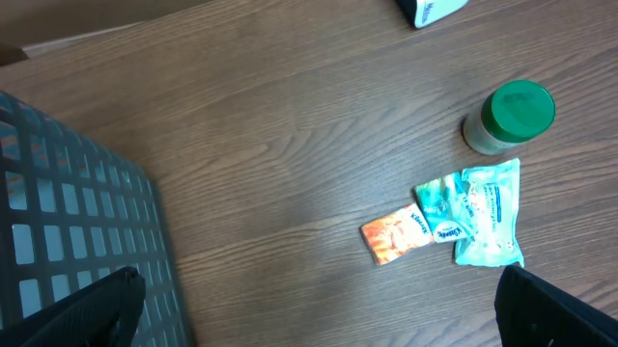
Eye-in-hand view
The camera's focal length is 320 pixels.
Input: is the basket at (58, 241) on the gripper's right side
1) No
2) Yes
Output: 1
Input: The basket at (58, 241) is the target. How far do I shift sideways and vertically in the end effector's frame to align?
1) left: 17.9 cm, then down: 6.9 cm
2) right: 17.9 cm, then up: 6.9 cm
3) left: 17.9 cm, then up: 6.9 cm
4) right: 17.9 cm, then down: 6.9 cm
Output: 1
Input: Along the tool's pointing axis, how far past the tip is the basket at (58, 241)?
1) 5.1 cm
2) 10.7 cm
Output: 2
